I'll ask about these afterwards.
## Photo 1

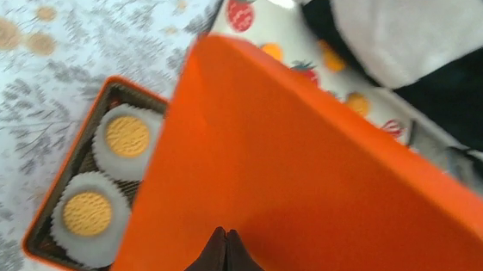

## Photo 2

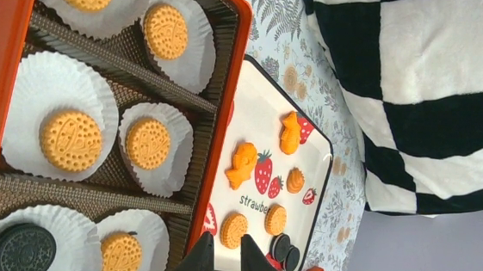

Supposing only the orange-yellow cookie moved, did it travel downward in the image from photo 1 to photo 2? no
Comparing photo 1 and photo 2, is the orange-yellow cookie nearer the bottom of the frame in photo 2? no
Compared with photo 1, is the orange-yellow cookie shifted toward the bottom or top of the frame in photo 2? top
